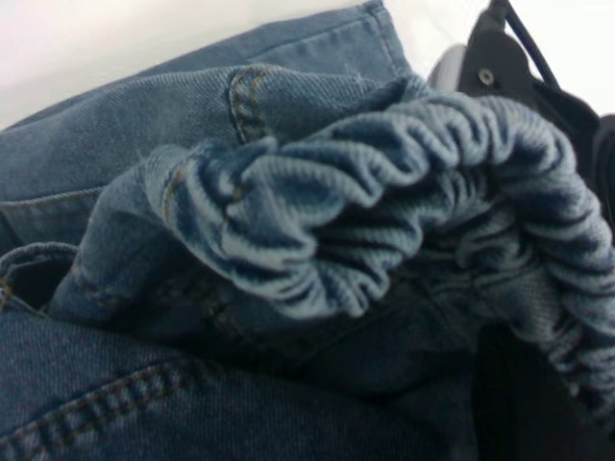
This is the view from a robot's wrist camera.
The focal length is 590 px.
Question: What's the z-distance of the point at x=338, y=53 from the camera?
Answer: 37.3 centimetres

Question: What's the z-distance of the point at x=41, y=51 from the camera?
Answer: 30.4 centimetres

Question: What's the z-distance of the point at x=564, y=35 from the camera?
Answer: 45.9 centimetres

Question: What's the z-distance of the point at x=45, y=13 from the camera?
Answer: 30.8 centimetres

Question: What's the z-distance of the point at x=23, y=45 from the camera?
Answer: 30.0 centimetres

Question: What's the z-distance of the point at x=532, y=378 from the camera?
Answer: 10.2 centimetres

